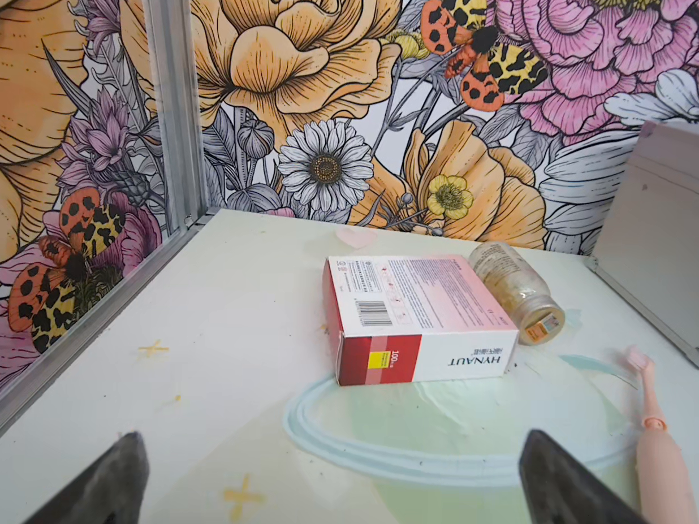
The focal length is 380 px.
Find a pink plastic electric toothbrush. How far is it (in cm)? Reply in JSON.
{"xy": [669, 509], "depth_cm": 20.0}
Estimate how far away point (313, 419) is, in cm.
25.4
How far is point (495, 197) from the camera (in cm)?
49.9
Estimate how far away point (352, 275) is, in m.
0.317
